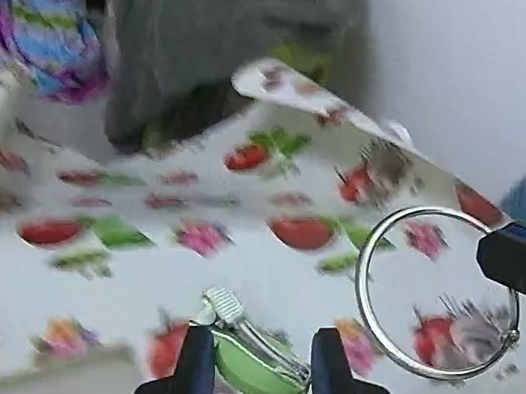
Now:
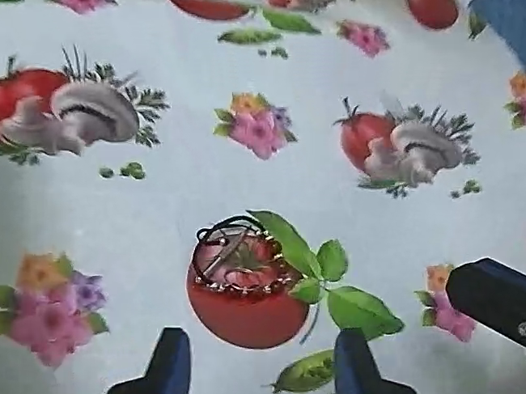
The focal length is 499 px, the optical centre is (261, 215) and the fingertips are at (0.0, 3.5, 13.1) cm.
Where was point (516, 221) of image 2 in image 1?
out of view
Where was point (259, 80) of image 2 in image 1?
[352, 305]
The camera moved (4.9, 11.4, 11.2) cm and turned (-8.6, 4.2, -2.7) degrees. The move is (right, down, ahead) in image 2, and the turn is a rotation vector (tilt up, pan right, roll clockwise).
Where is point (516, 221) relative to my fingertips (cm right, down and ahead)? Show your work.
Same point in image 1: out of view, so can't triangulate
Depth ≈ 32.5 cm
Right of the camera ≈ 18.3 cm
Down from the camera ≈ 0.4 cm
From the fingertips = (right, down, depth) − fingertips = (18.3, 0.4, 32.5) − (0.0, 3.5, 13.1) = (18.3, -3.1, 19.4) cm
If I closed now, would that point be between the fingertips? no
